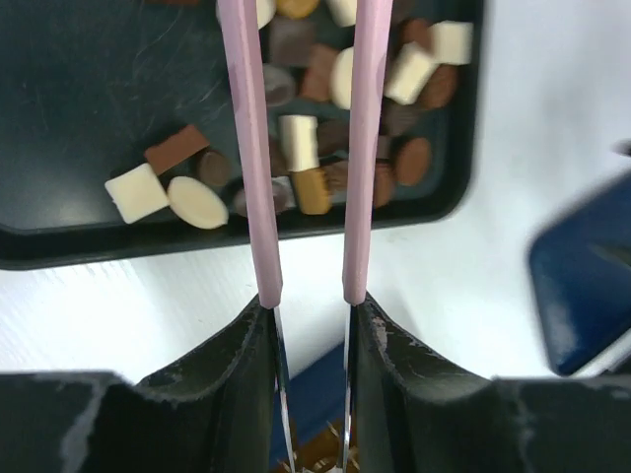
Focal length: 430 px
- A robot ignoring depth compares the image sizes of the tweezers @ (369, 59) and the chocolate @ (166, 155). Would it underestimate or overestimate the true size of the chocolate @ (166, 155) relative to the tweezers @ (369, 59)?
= underestimate
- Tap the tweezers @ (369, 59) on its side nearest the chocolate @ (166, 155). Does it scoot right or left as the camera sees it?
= right
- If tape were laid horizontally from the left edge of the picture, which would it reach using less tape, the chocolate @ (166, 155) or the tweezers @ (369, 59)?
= the chocolate
